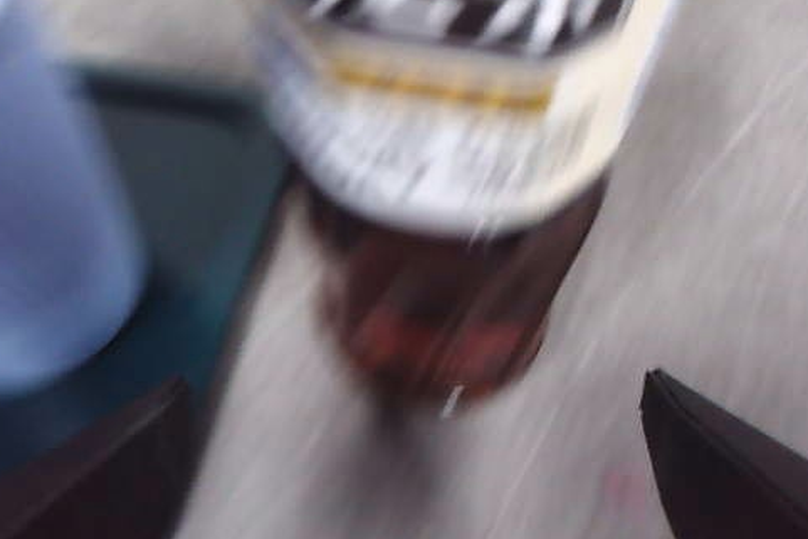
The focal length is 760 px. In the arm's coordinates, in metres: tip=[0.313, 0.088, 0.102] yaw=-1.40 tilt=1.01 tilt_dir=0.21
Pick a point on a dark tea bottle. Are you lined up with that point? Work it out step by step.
Dark tea bottle: pixel (454, 103)
Where the gripper would land if lowered straight down: (439, 524)
Error right in the image ≈ 0.007 m
Error up in the image ≈ 0.015 m
Image right, in the arm's axes = (cos(yaw), sin(yaw)) = (cos(-1.40), sin(-1.40)) = (0.170, -0.985)
Image up, in the arm's axes = (-sin(yaw), cos(yaw)) = (0.985, 0.170)
Move = error right × image right + error up × image up = 0.007 × (0.170, -0.985) + 0.015 × (0.985, 0.170) = (0.016, -0.004) m
Target = tip + move = (0.313, 0.088) + (0.016, -0.004) = (0.329, 0.084) m
Distance to move = √(0.016² + (-0.004)²) = 0.016 m
Lined up (within 0.02 m)? 0.016 < 0.02, so yes
